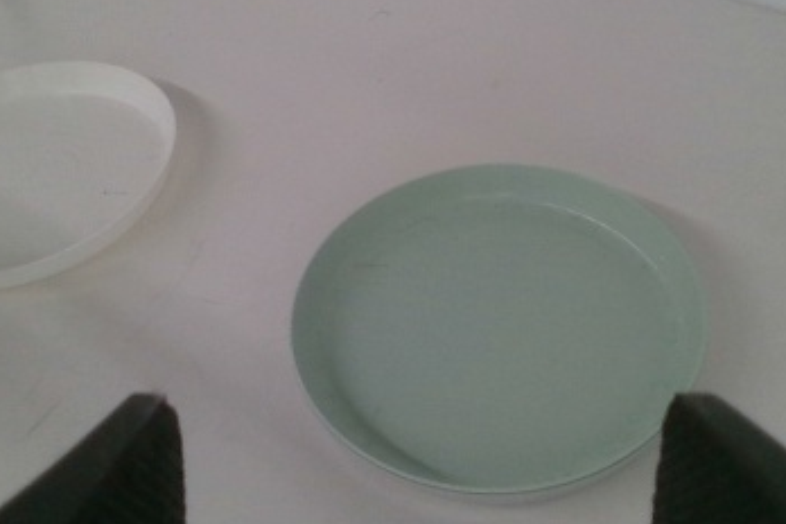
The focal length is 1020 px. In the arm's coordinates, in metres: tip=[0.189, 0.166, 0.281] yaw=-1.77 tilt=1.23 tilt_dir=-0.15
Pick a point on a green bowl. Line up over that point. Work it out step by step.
Green bowl: pixel (500, 326)
Going straight down, the gripper lands: below the picture
Gap right in the picture ≈ 0.016 m
Gap up in the picture ≈ 0.252 m
Picture right, in the arm's axes = (cos(yaw), sin(yaw)) = (cos(-1.77), sin(-1.77)) = (-0.198, -0.980)
Picture up, in the arm's axes = (-sin(yaw), cos(yaw)) = (0.980, -0.198)
Move = gap right × picture right + gap up × picture up = 0.016 × (-0.198, -0.980) + 0.252 × (0.980, -0.198) = (0.244, -0.066) m
Goal = tip + move = (0.189, 0.166) + (0.244, -0.066) = (0.433, 0.100) m
Length of the move = √(0.244² + (-0.066)²) = 0.253 m
Lined up before moving (within 0.02 m)? 0.253 ≥ 0.02, so no
